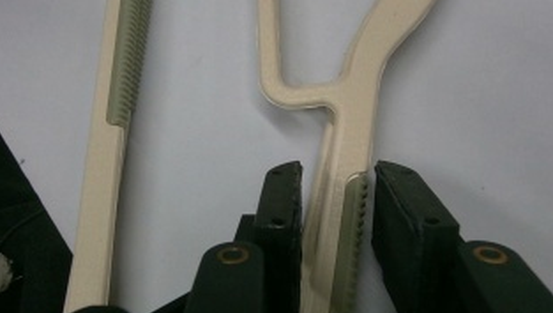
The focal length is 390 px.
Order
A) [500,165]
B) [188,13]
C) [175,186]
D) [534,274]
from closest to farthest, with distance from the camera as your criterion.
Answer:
[534,274] → [500,165] → [175,186] → [188,13]

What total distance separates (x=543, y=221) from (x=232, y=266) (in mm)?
86

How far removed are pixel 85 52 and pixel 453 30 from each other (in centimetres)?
13.6

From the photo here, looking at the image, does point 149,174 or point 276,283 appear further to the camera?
point 149,174

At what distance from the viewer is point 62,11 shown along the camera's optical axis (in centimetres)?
16.8

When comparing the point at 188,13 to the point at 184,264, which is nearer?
the point at 184,264

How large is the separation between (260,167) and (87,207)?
0.057 meters

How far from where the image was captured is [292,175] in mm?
91

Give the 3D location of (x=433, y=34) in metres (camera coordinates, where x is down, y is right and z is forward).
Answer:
(-0.041, 0.053, 0.125)

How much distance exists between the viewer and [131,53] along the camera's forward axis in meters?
0.146

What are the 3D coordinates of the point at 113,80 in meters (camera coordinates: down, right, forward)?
(-0.027, -0.057, 0.142)

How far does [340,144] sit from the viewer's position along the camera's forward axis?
116 mm

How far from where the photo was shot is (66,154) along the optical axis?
0.141 meters

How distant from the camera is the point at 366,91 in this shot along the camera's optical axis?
0.393 ft

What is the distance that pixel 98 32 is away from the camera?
15.9 cm

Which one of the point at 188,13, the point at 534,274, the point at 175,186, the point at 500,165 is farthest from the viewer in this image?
the point at 188,13

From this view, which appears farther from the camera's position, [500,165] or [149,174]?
[149,174]

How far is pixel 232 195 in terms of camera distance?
121 mm

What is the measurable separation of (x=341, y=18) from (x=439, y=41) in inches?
1.35

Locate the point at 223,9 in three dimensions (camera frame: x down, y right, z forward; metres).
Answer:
(-0.055, -0.020, 0.149)

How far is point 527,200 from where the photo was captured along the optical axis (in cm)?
10.0

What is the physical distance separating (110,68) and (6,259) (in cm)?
12.4

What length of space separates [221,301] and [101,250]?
7.8 cm
